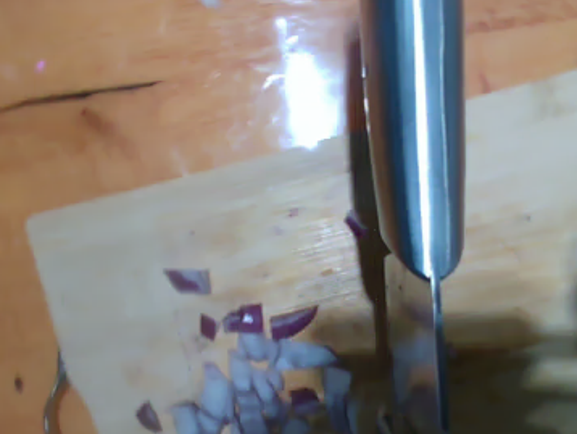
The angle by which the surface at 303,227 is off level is 2°.
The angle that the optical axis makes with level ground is 87°.
